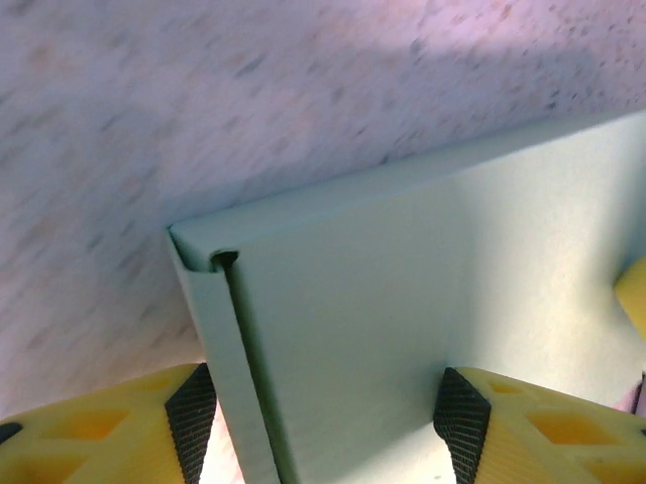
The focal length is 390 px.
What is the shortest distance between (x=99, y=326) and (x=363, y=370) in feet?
0.20

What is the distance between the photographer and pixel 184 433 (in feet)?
0.25

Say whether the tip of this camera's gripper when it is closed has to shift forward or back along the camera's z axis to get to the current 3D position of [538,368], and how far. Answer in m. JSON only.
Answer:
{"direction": "forward", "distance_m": 0.023}

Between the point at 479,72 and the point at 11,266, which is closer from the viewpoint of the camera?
the point at 11,266

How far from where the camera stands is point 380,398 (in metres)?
0.09

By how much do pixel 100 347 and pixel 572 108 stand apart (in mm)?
191

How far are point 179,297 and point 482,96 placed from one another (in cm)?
11.9

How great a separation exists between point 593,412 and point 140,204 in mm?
98

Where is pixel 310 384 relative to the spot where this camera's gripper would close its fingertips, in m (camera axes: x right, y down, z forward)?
(-0.004, -0.007, -0.018)

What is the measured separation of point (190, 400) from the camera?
0.257 feet

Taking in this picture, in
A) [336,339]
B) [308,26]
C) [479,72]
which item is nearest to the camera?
[336,339]

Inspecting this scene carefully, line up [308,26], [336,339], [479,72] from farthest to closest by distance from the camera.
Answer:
[479,72], [308,26], [336,339]

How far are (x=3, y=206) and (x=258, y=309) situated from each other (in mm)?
57

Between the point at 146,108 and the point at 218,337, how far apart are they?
54 millimetres

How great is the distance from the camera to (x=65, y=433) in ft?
0.21

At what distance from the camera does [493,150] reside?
10.0 centimetres

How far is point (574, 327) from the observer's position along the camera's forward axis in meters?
0.12

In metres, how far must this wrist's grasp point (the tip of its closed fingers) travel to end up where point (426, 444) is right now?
0.03

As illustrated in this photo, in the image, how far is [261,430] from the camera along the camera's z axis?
0.234 ft

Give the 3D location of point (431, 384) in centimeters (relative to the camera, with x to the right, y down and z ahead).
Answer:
(2.6, 3.4, 9.3)

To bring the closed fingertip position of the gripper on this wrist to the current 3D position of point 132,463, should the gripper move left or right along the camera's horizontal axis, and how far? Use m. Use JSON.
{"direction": "left", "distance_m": 0.029}

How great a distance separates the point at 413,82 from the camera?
12.0cm

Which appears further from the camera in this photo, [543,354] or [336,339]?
[543,354]

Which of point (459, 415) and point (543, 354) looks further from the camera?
point (543, 354)

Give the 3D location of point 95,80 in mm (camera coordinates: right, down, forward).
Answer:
(-47, -33, 80)

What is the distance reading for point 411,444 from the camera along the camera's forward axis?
9.4 cm

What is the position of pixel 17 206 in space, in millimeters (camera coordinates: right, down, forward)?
(-61, -7, 78)
